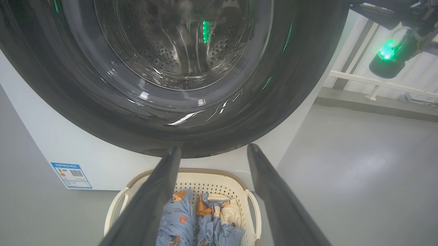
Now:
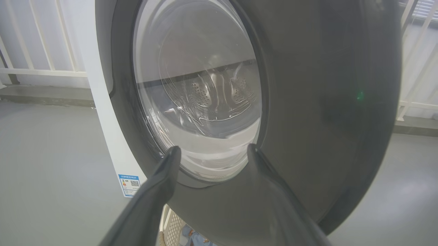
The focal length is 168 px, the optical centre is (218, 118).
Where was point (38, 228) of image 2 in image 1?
out of view
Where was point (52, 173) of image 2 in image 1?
out of view
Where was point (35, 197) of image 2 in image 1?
out of view
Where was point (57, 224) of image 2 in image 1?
out of view
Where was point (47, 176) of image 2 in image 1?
out of view
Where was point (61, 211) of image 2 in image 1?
out of view
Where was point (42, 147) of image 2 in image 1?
out of view
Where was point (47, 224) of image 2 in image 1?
out of view
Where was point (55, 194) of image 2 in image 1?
out of view
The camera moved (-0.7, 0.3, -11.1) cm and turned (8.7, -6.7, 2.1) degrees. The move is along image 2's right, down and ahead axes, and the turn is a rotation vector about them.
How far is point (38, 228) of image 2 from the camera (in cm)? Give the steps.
In image 1: out of view, so can't triangulate
Estimated depth ≈ 44.6 cm
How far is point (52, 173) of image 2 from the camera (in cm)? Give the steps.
In image 1: out of view, so can't triangulate
Estimated depth ≈ 62.6 cm
